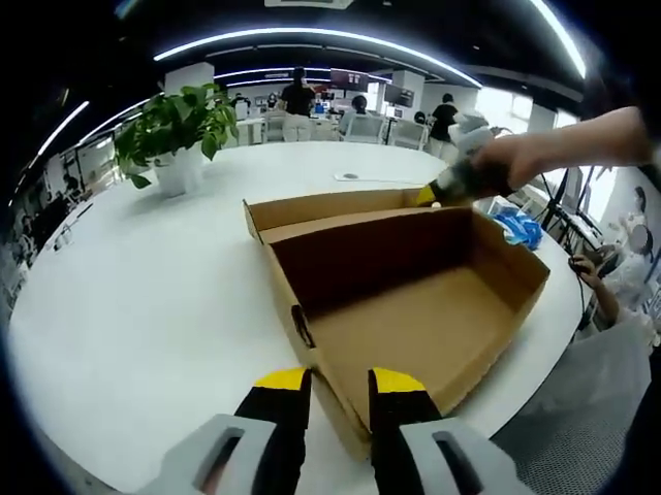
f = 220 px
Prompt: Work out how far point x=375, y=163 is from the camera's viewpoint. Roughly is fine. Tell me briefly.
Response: Its depth is about 69 centimetres.

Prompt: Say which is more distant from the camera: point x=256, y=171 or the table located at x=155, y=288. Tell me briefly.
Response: My answer is point x=256, y=171.

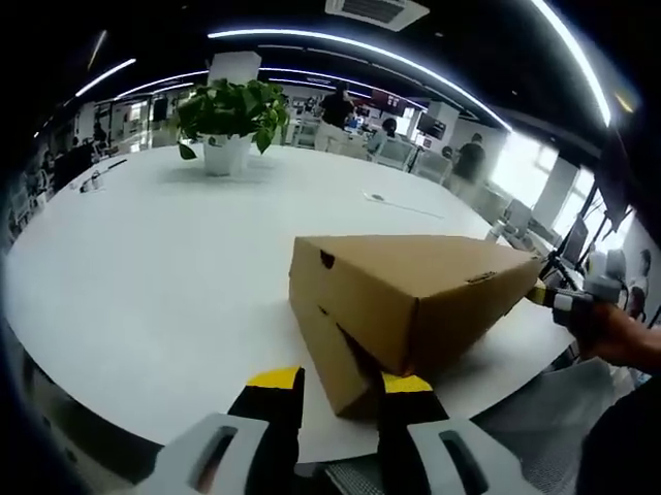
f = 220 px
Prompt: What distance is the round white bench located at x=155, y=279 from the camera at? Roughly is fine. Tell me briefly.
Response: 22 centimetres.

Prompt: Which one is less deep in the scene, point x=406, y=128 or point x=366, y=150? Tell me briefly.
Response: Looks like point x=366, y=150.

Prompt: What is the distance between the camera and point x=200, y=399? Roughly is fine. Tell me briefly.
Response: Roughly 14 centimetres.

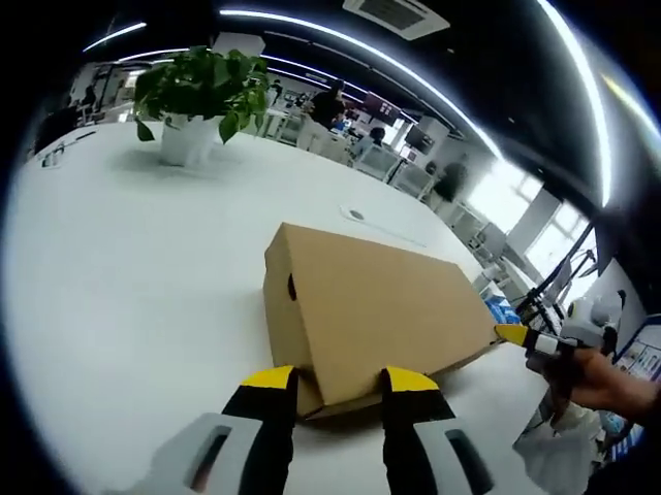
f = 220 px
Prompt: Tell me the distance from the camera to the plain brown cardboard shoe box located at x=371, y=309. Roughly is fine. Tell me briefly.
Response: Around 15 centimetres.

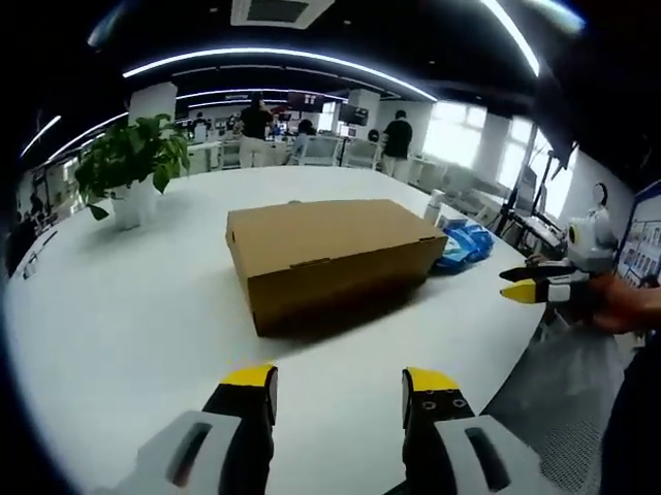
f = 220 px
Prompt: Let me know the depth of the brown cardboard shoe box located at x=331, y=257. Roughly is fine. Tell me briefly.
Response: It's about 21 centimetres away.

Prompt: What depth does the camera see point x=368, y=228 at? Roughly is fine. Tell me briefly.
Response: Looks like 28 centimetres.

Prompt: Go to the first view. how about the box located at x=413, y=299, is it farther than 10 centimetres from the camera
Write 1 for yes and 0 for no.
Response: 1

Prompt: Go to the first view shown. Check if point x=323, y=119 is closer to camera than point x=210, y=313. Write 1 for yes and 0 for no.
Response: 0

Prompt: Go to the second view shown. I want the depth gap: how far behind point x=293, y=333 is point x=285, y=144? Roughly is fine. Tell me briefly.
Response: By about 261 centimetres.

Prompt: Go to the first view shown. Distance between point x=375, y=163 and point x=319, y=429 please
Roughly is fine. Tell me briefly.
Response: Around 75 centimetres.

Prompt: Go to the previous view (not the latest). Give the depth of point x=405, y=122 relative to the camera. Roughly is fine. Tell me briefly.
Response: The camera is 476 centimetres from point x=405, y=122.

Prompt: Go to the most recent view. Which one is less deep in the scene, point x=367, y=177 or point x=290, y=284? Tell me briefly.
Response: Point x=290, y=284.

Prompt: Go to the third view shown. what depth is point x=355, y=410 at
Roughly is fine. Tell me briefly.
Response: About 18 centimetres.

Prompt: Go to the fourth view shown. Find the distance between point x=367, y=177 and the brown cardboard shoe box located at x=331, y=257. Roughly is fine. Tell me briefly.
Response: approx 94 centimetres

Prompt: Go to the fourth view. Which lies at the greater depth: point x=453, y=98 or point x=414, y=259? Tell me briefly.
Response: Point x=453, y=98 is more distant.

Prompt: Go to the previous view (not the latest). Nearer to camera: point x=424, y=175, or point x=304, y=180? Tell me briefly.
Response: Point x=304, y=180 is the nearer one.

